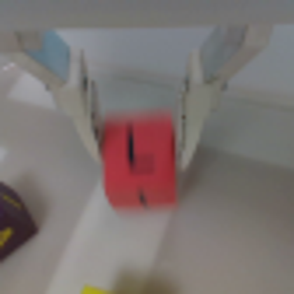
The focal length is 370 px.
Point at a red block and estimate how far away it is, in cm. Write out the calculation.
Pixel: (138, 155)
Edges: (138, 117), (138, 204)
Apparent size = 204 - 117 = 87 px
Real size ≈ 4.6 cm
Depth = focal length * real size / apparent size = 370 * 4.6 / 87 = 19.6 cm
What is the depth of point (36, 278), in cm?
20.1
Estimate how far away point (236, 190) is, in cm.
20.2
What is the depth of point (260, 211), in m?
0.193
